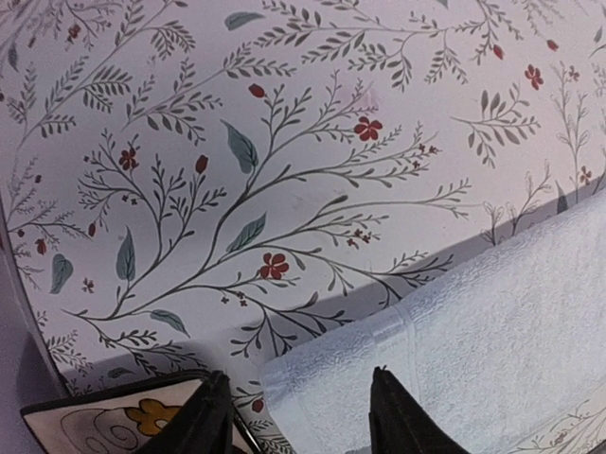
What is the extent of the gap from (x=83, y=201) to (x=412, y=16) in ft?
0.764

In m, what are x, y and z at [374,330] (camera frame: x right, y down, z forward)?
(0.040, 0.058, 0.164)

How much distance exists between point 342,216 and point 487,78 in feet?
0.414

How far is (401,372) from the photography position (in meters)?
0.174

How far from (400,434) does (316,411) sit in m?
0.131

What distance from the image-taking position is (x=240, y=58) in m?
0.164

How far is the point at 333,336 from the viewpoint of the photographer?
168 millimetres

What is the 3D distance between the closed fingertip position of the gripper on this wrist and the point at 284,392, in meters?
0.083

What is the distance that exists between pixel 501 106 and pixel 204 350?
0.235 metres

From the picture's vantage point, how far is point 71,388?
0.185 m

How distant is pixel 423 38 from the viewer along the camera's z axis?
16.1 centimetres

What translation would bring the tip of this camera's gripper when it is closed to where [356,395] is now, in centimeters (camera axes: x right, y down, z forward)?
(3.4, 5.3, 8.1)

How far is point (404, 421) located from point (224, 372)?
144mm

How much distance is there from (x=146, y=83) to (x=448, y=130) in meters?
0.179

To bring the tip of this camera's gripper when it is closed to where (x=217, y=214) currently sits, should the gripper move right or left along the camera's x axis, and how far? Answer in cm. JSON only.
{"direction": "left", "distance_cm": 4.5}

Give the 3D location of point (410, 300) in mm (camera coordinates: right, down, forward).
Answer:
(61, 43, 168)

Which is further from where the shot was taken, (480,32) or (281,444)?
(281,444)

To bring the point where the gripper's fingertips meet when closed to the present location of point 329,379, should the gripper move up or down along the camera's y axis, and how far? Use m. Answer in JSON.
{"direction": "down", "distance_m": 0.036}

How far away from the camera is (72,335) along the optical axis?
18.1cm

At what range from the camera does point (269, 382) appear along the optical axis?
6.41 inches

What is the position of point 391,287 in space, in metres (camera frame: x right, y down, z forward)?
(0.051, 0.036, 0.174)

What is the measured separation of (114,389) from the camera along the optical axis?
165 mm

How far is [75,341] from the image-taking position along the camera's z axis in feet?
0.596

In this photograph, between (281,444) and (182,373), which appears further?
(281,444)
